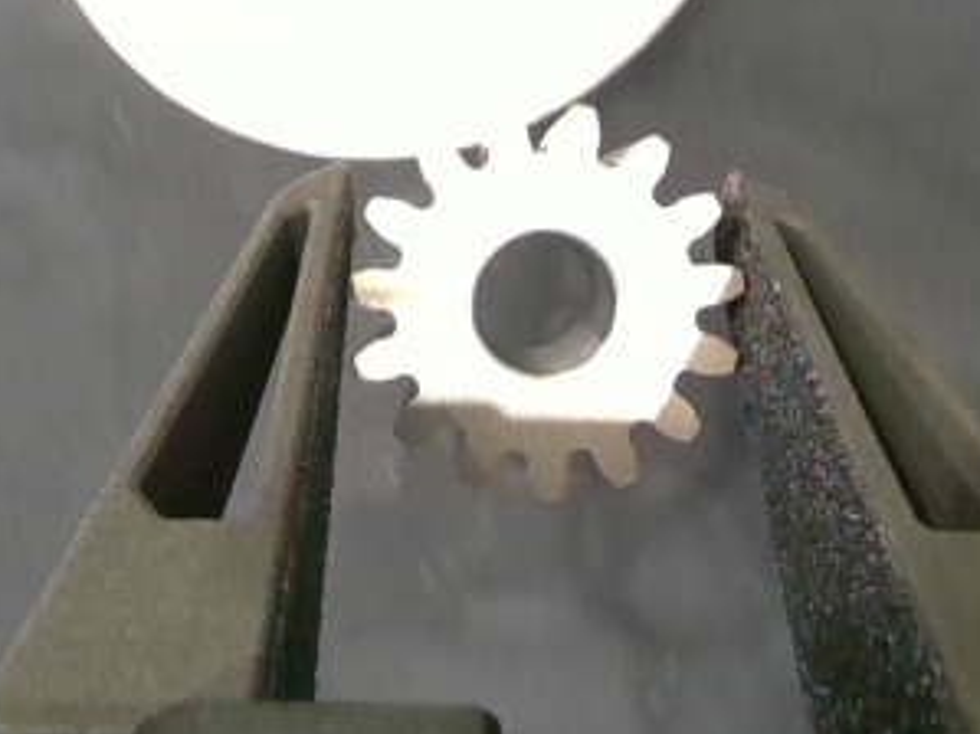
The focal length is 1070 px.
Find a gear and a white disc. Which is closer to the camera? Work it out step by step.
Gear: at (552, 188), depth ≈ 10.8 cm
White disc: at (362, 24), depth ≈ 19.5 cm
Compare the depths: 10.8 < 19.5
Closer to the camera: gear
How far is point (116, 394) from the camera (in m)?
0.20
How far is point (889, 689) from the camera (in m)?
0.07
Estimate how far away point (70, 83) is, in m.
0.21
